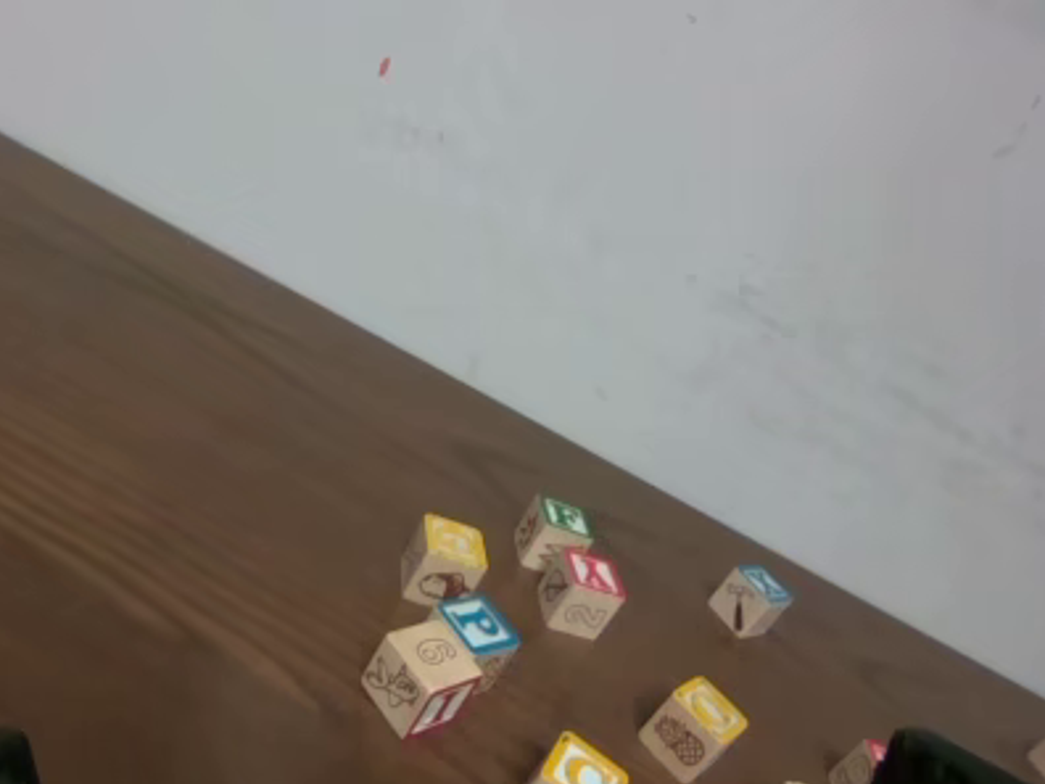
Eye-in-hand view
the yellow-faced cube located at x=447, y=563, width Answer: approx. 36 mm
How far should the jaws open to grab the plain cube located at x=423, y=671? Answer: approx. 41 mm
